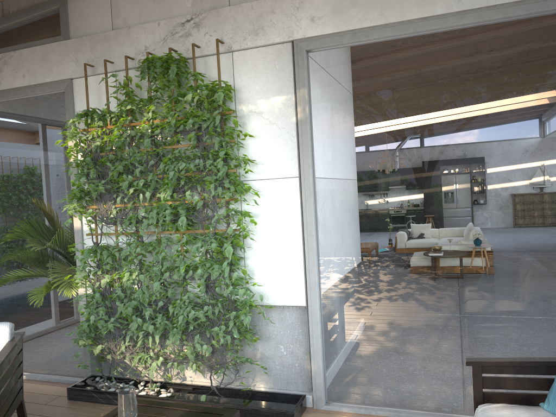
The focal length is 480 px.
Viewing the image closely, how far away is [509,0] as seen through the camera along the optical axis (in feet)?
9.59

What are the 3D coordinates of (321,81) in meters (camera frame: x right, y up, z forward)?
(0.31, 0.90, 3.40)

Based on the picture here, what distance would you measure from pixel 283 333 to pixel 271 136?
1.49m

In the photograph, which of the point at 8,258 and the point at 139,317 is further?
the point at 8,258

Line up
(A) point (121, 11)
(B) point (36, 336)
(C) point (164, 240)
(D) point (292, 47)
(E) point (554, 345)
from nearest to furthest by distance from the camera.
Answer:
1. (E) point (554, 345)
2. (D) point (292, 47)
3. (C) point (164, 240)
4. (A) point (121, 11)
5. (B) point (36, 336)

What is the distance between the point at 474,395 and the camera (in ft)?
8.65

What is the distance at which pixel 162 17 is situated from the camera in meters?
3.80

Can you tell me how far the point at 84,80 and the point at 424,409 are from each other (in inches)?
145

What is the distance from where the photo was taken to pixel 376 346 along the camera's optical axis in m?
3.36

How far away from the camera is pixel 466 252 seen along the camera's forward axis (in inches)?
123

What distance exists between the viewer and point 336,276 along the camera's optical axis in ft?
11.2

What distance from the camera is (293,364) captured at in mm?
3626

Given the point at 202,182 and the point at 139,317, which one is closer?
the point at 202,182

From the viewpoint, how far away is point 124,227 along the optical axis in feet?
12.3

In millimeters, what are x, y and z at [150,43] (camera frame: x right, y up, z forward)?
(-1005, 1305, 3800)

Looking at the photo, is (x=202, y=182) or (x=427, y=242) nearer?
(x=427, y=242)

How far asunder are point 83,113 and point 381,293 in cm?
269

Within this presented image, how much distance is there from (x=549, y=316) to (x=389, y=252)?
1034mm

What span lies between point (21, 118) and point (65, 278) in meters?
1.57

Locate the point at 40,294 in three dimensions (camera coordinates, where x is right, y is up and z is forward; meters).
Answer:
(-2.16, -0.78, 4.39)

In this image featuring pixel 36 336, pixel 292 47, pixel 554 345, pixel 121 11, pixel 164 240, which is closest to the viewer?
pixel 554 345

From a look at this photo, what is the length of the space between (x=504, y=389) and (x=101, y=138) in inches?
130

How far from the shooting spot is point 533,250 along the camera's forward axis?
118 inches
